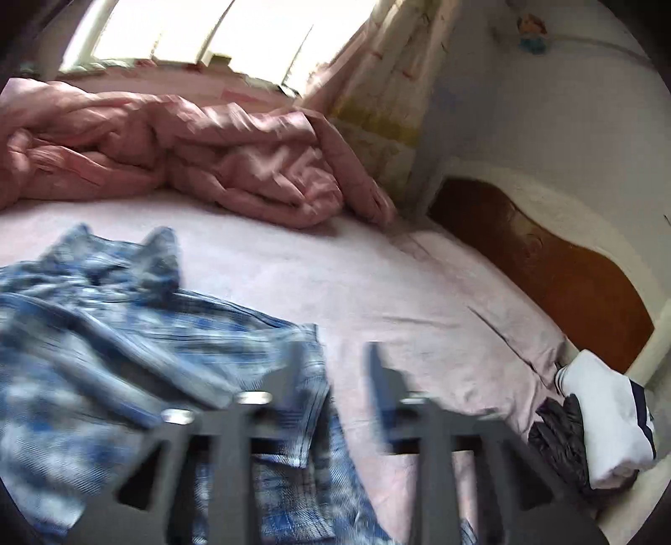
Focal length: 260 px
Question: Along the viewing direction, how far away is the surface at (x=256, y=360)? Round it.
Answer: approximately 0.24 metres

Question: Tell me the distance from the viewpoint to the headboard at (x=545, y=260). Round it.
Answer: approximately 0.76 metres

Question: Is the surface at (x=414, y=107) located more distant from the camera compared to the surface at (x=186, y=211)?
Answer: yes

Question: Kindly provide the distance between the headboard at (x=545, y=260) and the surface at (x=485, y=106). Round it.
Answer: approximately 1.02 metres

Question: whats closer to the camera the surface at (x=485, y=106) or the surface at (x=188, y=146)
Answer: the surface at (x=188, y=146)

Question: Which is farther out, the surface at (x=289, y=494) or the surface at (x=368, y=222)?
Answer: the surface at (x=368, y=222)

